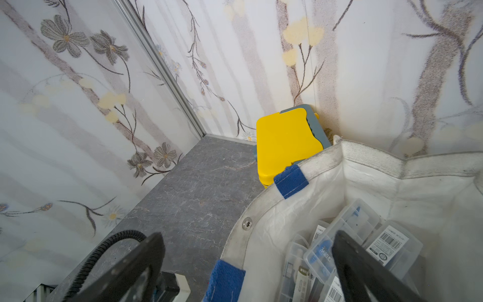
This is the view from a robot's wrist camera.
Input: fingertips—the canvas bag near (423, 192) distance (centimeters)?
Output: 22.5
